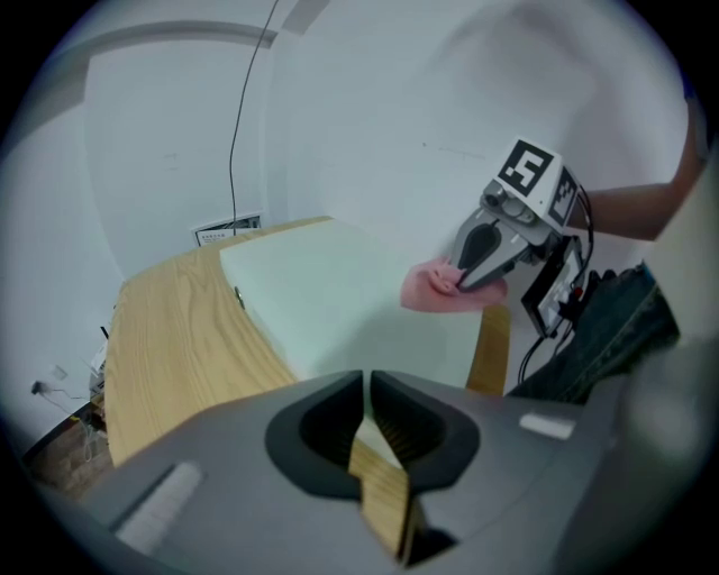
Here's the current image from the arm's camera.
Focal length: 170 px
What distance separates the thin board at (327, 293) from the camera? [mm] No need to be exact.
Answer: The depth is 177 mm.
For the log: distance between the thin board at (327, 293) and pixel (429, 220)? [mm] No need to be exact.
Answer: My estimate is 297 mm.
Pixel (453, 176) is further than pixel (333, 275) by how much? [mm] No need to be exact.
Answer: 76 mm behind.
In this picture, how far from the camera is the cloth at (433, 285)? [mm] No need to be exact.
Answer: 206 mm from the camera.
distance camera pixel (469, 313)
[mm] No need to be exact.
Answer: I'd say 188 mm.
Order pixel (434, 347) and pixel (429, 220) by distance to the camera: which is closest?
Answer: It's pixel (434, 347).
